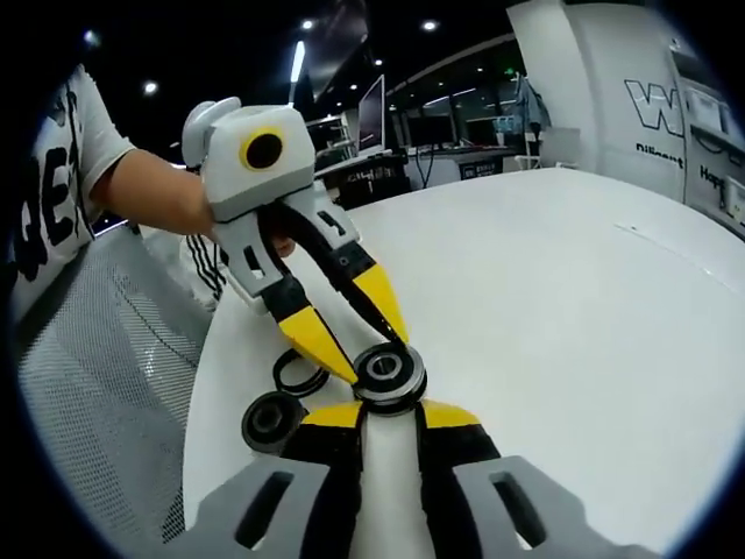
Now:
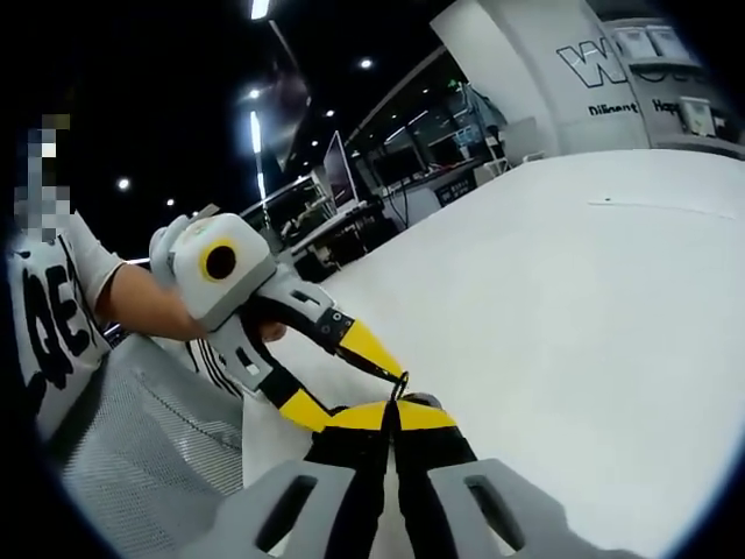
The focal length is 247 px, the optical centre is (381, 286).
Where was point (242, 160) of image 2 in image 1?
[275, 87]
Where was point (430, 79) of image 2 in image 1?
[488, 60]
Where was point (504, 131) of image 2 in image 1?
[546, 132]
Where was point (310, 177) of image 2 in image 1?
[339, 118]
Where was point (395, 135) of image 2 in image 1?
[436, 102]
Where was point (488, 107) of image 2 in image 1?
[537, 105]
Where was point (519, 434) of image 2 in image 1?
[504, 427]
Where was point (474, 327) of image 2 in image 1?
[477, 299]
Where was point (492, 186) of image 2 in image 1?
[524, 177]
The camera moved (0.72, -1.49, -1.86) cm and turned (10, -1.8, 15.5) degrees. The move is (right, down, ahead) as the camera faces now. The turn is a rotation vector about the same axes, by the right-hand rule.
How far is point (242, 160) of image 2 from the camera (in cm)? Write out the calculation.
Match in image 1: (275, 87)
Lens distortion: too large to triangulate
Depth ~ 302.8 cm
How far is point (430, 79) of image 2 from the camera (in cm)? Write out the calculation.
Match in image 1: (488, 60)
Lens distortion: too large to triangulate
Depth ~ 259.2 cm
